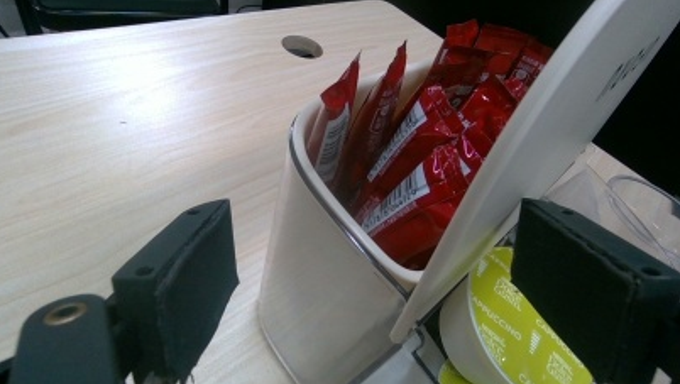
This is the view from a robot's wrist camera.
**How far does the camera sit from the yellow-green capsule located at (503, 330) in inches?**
I'd estimate 4.6 inches.

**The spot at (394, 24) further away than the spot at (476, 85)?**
yep

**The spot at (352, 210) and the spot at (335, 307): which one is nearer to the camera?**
The spot at (335, 307), I think.

